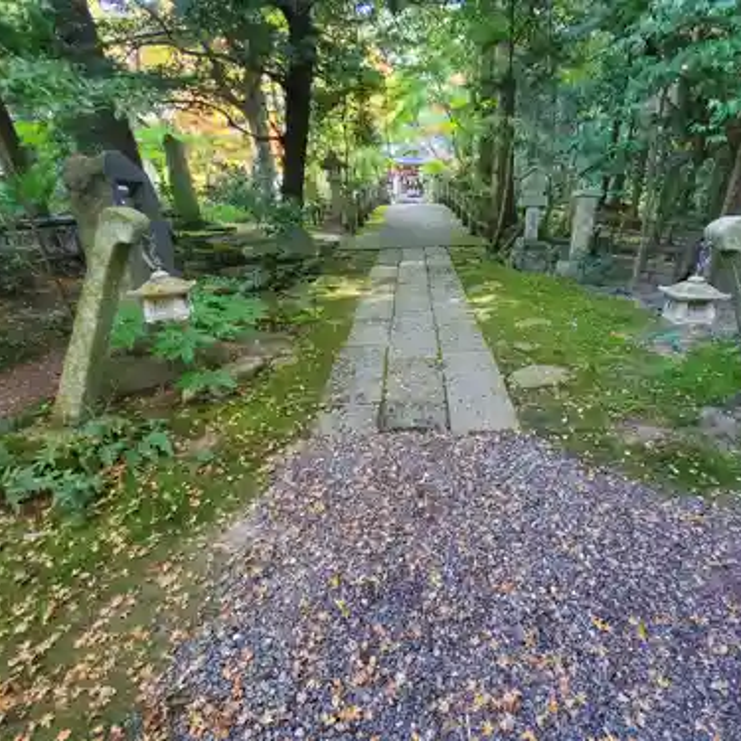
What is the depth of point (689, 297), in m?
2.484
